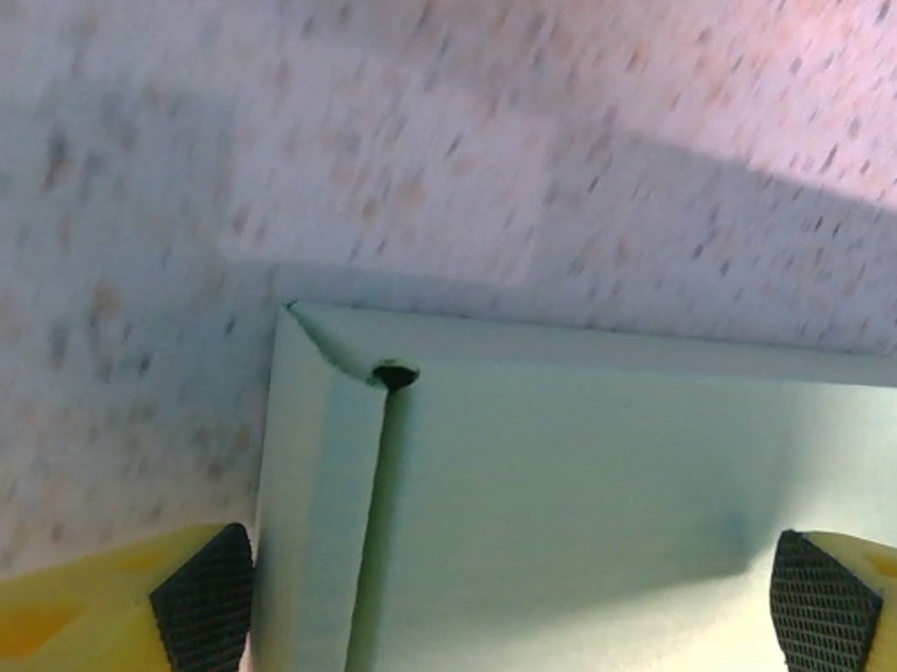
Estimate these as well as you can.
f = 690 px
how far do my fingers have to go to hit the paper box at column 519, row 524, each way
0.0cm right, then 1.3cm up, then 0.6cm back
